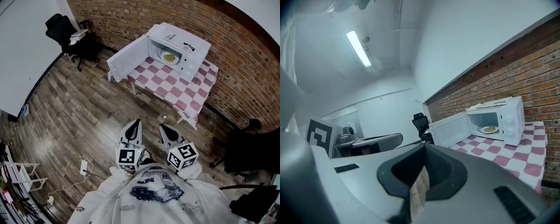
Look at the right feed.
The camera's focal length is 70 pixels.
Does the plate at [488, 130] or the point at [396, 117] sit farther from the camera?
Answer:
point at [396, 117]
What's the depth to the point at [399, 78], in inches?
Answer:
107.4
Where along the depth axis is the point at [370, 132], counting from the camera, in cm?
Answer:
253.0
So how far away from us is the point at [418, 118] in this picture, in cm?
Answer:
238.8
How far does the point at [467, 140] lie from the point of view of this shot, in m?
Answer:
0.561
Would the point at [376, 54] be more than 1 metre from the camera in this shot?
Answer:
Yes
